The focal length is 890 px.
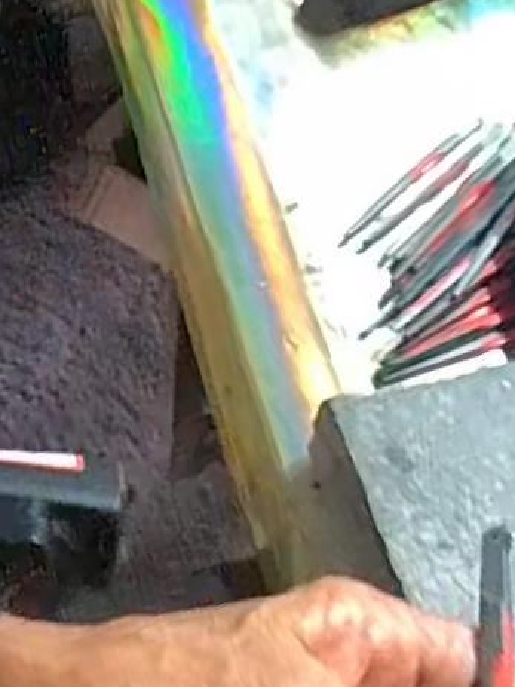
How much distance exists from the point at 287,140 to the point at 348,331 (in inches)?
4.09

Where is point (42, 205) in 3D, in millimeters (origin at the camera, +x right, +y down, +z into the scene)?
(-244, -157, 982)

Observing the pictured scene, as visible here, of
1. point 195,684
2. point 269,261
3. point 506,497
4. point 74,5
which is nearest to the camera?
point 195,684

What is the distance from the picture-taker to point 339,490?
14.77 inches

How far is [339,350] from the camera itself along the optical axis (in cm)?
39.5

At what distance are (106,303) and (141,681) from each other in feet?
2.70

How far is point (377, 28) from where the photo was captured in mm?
469

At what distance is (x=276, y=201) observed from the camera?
1.379 feet

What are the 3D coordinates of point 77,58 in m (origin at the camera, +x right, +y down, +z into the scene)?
(-0.192, -0.306, 0.926)

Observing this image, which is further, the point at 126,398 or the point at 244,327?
the point at 126,398

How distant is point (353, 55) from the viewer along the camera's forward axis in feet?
1.52

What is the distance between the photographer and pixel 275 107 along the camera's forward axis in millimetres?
444

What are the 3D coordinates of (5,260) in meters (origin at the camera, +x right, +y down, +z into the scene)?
(-0.289, -0.096, 0.990)

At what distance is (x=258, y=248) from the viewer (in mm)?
418

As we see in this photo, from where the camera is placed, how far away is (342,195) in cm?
42.7

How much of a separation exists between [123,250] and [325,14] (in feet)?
1.88

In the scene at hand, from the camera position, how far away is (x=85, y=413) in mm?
962

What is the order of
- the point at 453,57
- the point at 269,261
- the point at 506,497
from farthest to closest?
the point at 453,57
the point at 269,261
the point at 506,497

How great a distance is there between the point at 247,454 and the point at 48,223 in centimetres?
66.4

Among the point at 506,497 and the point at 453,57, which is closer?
the point at 506,497

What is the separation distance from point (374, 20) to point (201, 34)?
0.09m

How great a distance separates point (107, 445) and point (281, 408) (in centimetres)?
58.6

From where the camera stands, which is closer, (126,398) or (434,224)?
(434,224)
